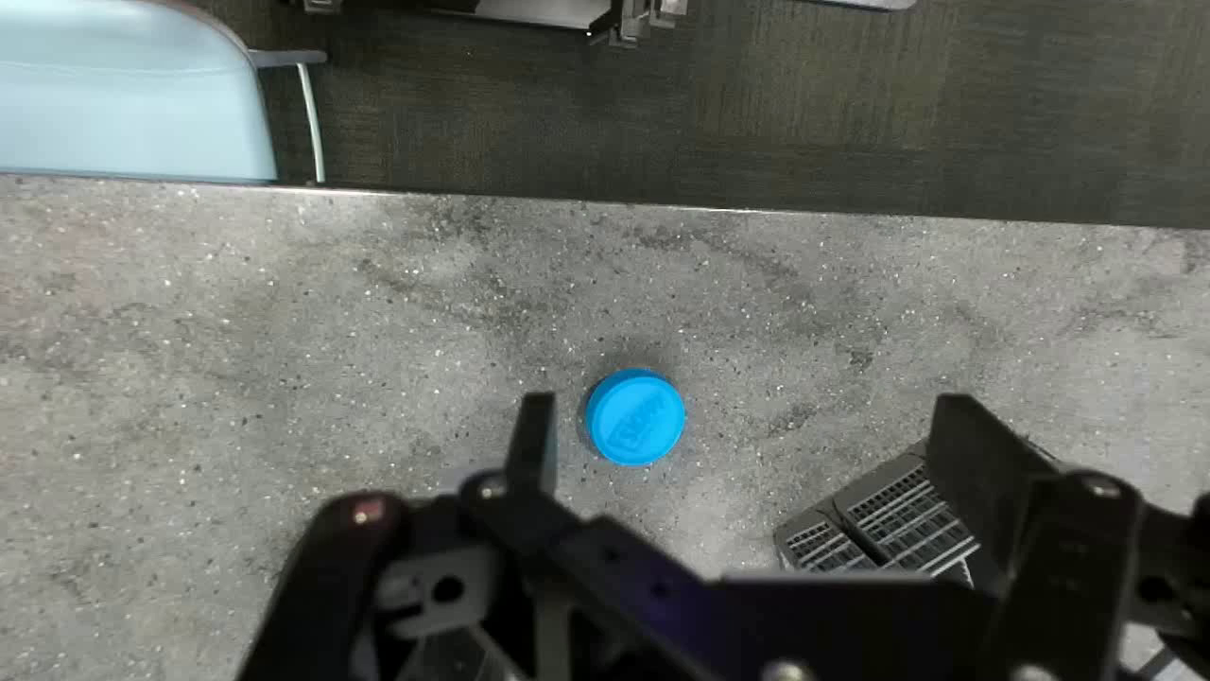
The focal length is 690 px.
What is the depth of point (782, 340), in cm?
55.3
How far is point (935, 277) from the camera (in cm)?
57.3
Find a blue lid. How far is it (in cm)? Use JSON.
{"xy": [635, 417], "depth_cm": 51.8}
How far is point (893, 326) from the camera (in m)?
0.577
